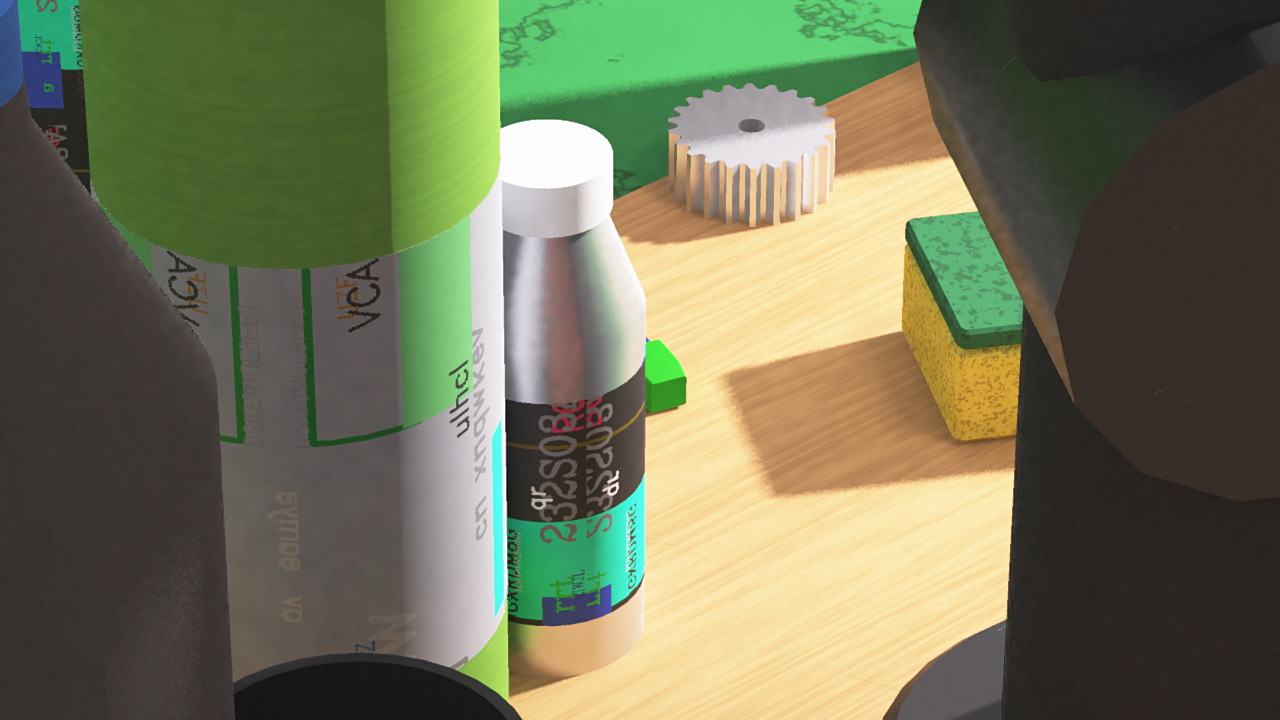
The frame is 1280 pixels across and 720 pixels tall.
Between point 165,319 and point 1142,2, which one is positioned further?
point 1142,2

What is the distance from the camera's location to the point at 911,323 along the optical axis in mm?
1278

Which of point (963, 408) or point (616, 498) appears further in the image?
point (963, 408)

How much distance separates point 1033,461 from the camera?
3.366 ft

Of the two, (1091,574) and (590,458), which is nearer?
(1091,574)

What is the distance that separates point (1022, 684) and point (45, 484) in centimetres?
30.7

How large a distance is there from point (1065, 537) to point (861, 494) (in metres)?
0.211

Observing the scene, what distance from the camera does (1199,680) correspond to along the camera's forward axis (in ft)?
3.361

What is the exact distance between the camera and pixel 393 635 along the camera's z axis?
1.084 metres

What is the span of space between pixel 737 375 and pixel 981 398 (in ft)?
0.228

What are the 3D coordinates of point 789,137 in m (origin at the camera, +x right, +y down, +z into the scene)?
(0.040, -0.060, 1.339)

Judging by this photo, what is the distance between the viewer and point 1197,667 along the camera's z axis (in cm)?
102.3

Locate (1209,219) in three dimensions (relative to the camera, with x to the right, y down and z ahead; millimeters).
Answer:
(108, -27, 940)

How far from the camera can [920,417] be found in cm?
125.9

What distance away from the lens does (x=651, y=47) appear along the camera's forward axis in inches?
55.85

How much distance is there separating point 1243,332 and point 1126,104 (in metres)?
0.053

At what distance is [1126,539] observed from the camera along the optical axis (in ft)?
3.315
